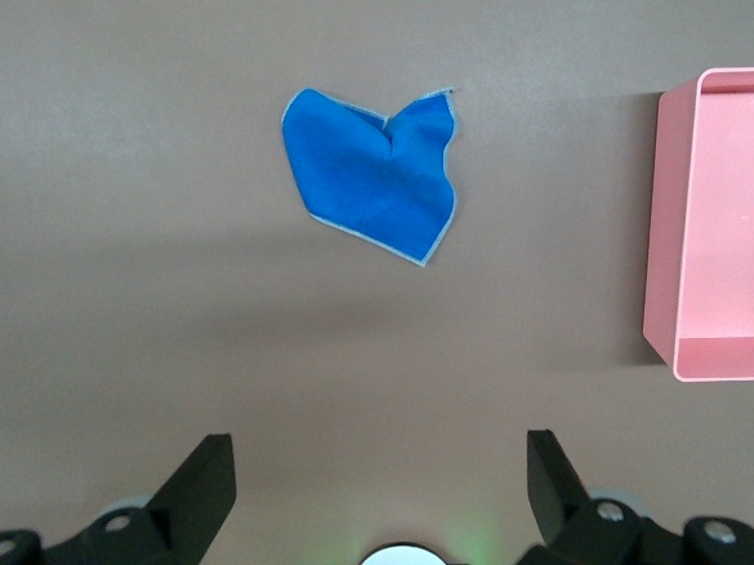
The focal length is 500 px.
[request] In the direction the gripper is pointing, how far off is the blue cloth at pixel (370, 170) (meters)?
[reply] About 0.419 meters
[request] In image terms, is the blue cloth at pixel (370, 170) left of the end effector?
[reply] Yes
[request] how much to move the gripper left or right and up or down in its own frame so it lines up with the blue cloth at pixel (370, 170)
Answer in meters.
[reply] Left by 0.036 meters, then up by 0.110 meters
